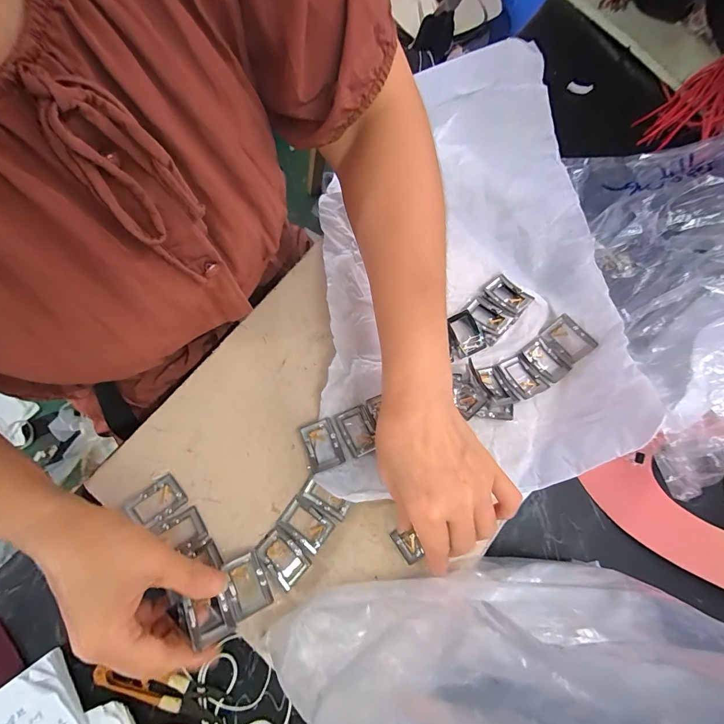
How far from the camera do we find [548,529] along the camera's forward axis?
1.083 ft

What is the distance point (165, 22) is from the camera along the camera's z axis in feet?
0.55

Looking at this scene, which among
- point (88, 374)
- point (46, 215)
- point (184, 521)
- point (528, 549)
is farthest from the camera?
point (528, 549)

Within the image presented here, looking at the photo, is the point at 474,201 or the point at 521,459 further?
the point at 474,201

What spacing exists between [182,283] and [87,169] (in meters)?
0.08

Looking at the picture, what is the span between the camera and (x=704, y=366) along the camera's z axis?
28.5 cm

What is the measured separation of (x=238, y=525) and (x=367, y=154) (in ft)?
0.99

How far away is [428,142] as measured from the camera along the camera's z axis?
26.9 centimetres

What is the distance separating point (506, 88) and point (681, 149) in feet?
0.69

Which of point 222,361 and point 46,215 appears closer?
point 46,215

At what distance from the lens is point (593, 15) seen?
20.85 inches

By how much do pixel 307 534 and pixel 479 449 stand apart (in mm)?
154

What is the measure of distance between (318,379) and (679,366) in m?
0.30

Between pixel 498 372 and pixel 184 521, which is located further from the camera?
pixel 498 372

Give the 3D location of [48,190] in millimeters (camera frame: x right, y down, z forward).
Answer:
(-140, -76, 163)

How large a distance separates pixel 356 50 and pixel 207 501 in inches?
13.12

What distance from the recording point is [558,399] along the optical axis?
1.109 ft

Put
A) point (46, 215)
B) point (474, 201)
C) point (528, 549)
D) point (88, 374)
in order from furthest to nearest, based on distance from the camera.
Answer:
point (474, 201)
point (528, 549)
point (88, 374)
point (46, 215)

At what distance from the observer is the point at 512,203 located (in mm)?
418

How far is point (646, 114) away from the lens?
1.574 ft

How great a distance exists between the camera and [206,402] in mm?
322

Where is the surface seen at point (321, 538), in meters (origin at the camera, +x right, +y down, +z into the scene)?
(-0.033, 0.143, 0.287)

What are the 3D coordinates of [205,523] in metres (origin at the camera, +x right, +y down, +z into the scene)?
(-0.129, 0.133, 0.291)
